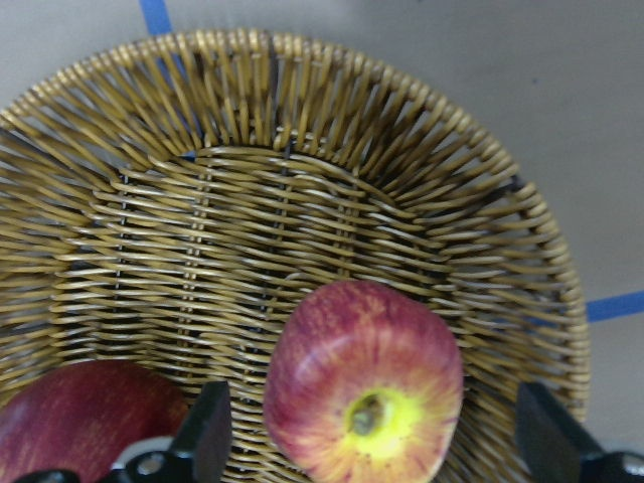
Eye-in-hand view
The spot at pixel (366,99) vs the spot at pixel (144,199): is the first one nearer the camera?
Yes.
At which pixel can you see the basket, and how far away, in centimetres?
(301,120), 18.3 cm
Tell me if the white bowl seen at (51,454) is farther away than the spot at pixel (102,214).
Not in this picture.
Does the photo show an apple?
Yes.
